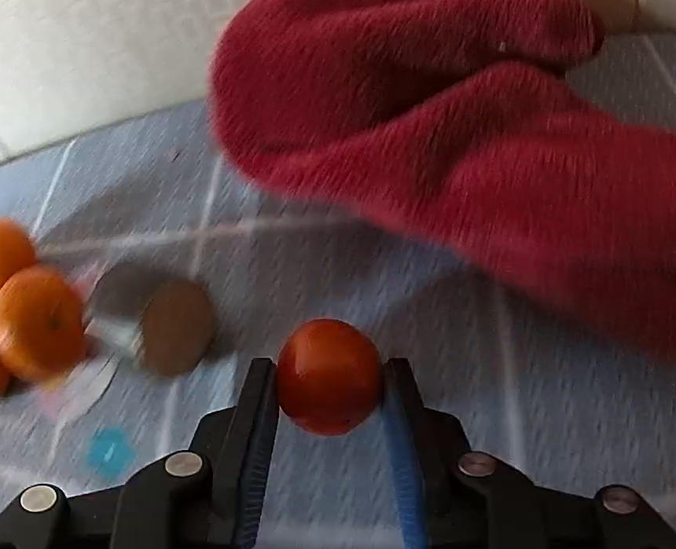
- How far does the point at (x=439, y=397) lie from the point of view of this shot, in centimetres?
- approx. 13.0 centimetres
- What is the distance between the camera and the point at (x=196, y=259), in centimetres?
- approx. 17.7 centimetres
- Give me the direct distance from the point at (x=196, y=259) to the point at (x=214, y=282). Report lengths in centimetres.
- approx. 1.5 centimetres
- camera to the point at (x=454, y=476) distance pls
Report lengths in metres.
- approx. 0.078 metres
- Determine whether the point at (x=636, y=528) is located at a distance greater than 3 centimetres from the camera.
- yes
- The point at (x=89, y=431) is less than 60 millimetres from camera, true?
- no
